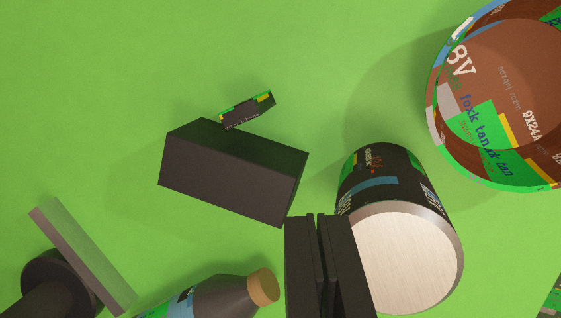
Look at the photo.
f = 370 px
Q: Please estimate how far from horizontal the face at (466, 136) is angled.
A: 0°
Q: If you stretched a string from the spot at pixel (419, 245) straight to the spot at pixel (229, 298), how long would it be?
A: 185 millimetres
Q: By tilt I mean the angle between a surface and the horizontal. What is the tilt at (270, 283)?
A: 90°
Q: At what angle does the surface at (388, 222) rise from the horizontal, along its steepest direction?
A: 0°
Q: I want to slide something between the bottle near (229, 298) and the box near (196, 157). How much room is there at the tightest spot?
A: 63 millimetres
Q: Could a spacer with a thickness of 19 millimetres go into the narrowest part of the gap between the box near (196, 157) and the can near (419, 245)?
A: yep
